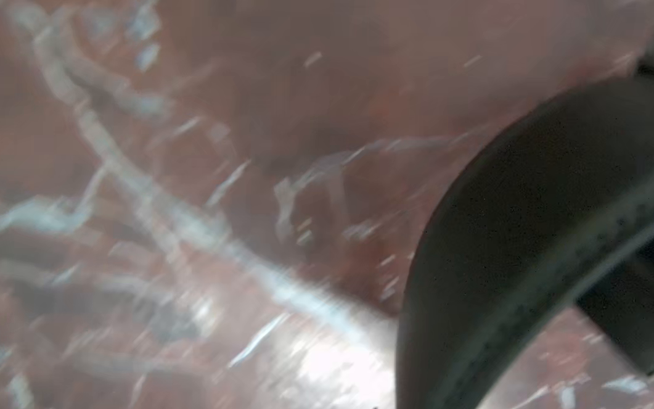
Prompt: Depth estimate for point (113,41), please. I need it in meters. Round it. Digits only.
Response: 0.11

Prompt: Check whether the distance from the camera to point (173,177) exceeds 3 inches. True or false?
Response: True.

